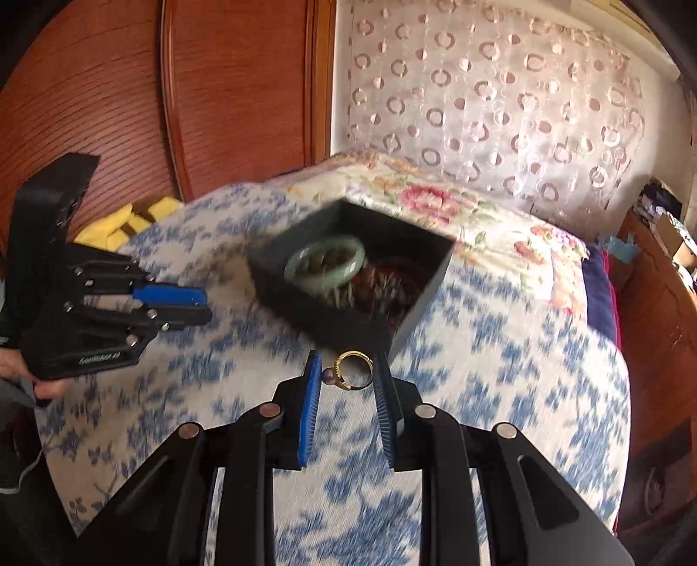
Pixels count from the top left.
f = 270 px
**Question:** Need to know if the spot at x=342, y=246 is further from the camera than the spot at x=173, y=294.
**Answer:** yes

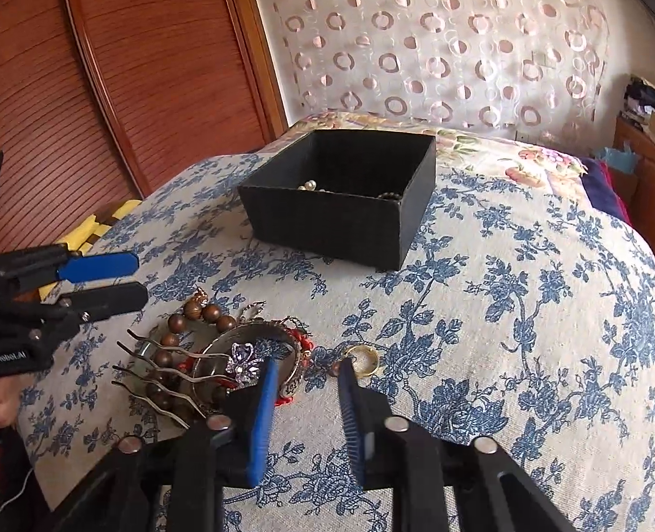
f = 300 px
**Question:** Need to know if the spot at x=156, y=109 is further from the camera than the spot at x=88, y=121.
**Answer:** yes

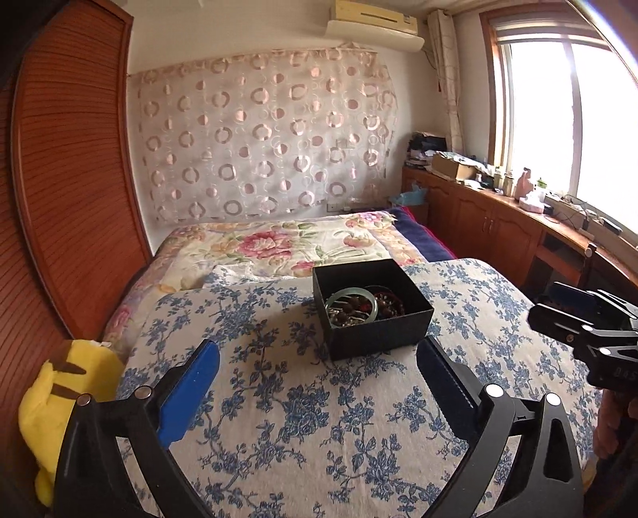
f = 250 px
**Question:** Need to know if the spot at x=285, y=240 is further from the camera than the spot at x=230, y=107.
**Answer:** no

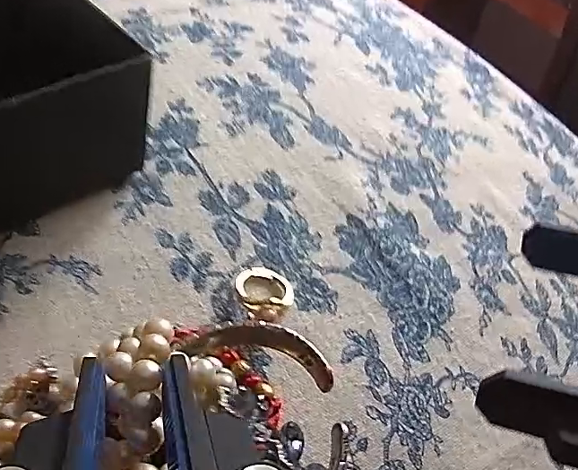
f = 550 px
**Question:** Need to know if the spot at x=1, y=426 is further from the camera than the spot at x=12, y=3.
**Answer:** no

